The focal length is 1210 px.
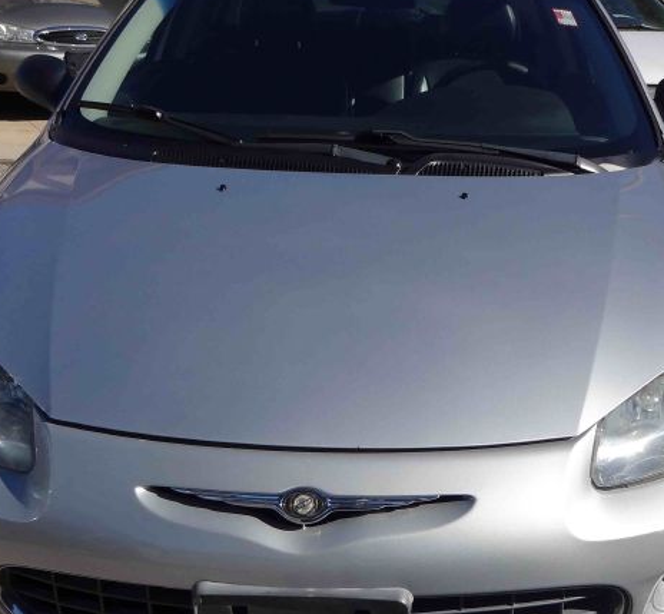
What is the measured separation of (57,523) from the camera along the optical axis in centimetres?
210

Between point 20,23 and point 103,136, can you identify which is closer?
point 103,136

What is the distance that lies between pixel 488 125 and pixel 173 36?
3.53 ft

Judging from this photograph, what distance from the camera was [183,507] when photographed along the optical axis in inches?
82.9

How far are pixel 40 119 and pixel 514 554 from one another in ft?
25.1

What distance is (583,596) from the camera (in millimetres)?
2172

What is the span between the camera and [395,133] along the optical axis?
10.3 ft

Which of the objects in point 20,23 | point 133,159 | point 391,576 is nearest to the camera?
point 391,576

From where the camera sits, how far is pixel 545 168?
9.87 ft

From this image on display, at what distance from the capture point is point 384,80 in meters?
3.46

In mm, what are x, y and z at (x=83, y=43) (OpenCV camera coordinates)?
(-1789, -1897, 8718)

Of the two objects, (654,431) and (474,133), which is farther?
(474,133)

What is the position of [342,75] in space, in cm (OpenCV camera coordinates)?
(3, -66, 346)

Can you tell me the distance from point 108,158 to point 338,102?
682 millimetres

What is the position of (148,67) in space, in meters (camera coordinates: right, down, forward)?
(-0.54, -0.71, 3.58)

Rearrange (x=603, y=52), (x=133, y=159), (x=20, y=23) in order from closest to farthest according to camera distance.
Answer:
1. (x=133, y=159)
2. (x=603, y=52)
3. (x=20, y=23)

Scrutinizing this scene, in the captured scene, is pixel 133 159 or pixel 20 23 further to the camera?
pixel 20 23

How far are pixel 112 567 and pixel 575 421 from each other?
33.9 inches

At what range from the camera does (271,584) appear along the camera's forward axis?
2.06m

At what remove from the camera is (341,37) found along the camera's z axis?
358 centimetres

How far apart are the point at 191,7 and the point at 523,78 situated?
1073 millimetres

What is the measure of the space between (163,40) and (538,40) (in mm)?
1148

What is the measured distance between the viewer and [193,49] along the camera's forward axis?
3.64 m
